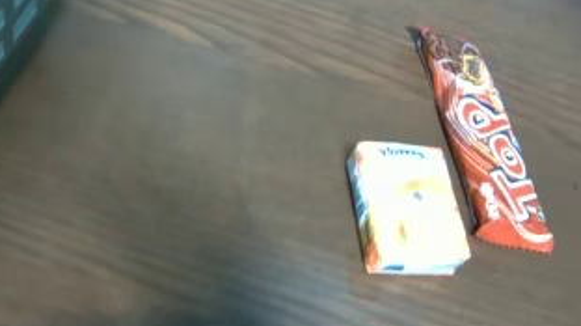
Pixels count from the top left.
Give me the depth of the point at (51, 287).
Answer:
284 millimetres
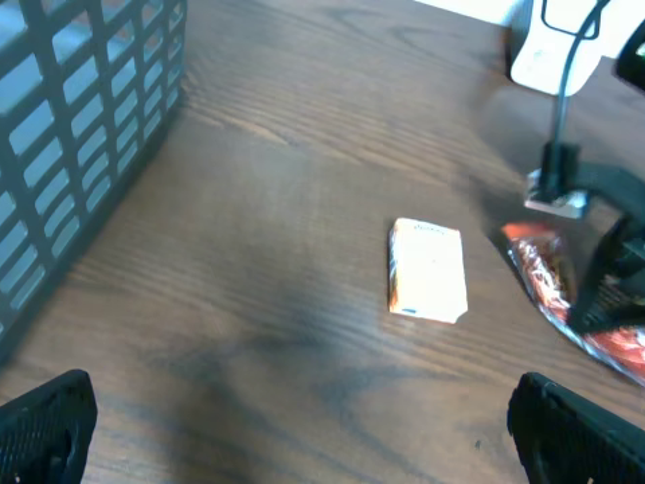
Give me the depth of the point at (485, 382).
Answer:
318 millimetres
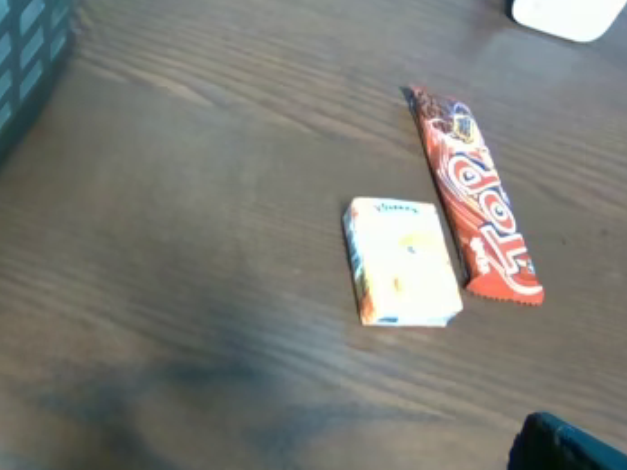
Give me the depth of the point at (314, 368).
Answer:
313 millimetres
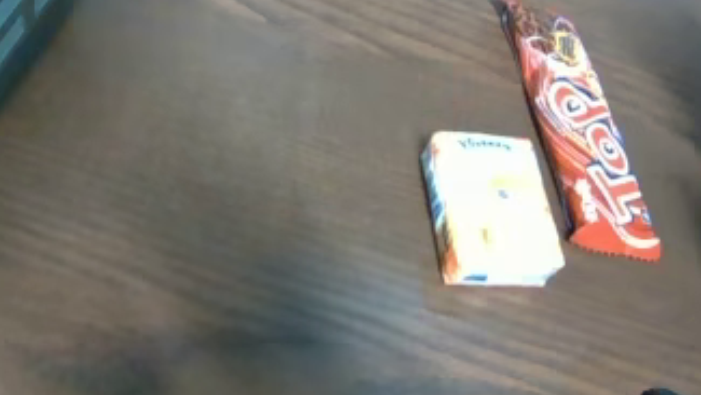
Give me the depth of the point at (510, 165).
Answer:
356 millimetres
